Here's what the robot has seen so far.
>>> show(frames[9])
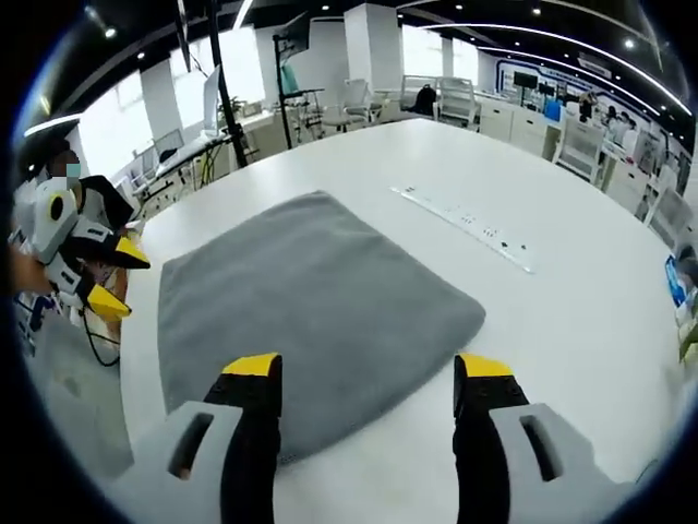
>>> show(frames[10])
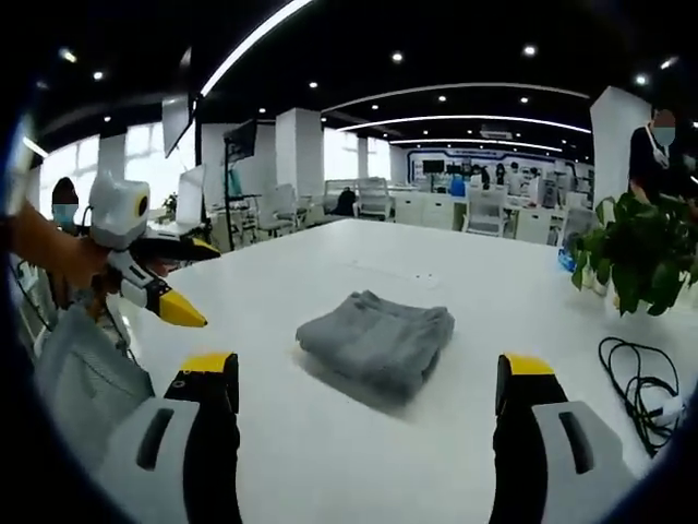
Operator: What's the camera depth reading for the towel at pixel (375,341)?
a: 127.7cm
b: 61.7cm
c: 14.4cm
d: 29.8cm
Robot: d: 29.8cm
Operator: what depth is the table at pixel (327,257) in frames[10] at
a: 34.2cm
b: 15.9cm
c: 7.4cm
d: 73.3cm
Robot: d: 73.3cm
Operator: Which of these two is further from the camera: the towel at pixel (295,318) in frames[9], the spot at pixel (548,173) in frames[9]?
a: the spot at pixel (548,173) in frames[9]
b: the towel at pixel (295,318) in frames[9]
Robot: a: the spot at pixel (548,173) in frames[9]
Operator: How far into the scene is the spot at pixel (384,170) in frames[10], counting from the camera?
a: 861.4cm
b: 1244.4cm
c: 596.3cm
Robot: c: 596.3cm
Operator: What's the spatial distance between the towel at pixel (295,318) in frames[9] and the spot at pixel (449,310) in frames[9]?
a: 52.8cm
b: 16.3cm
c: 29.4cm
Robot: b: 16.3cm
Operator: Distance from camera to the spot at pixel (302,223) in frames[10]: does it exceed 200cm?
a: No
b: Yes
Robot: b: Yes
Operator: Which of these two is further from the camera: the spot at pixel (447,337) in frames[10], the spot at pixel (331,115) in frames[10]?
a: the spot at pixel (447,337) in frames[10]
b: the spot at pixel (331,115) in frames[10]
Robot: b: the spot at pixel (331,115) in frames[10]
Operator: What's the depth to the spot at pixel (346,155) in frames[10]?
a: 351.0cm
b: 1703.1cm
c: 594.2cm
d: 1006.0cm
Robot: c: 594.2cm
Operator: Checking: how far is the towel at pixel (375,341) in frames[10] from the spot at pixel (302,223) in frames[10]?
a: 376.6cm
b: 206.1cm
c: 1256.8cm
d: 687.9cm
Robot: a: 376.6cm
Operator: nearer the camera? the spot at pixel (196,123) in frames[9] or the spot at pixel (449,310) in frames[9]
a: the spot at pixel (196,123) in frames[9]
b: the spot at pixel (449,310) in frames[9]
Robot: b: the spot at pixel (449,310) in frames[9]
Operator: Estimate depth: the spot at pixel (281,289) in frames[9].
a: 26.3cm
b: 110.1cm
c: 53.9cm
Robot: a: 26.3cm
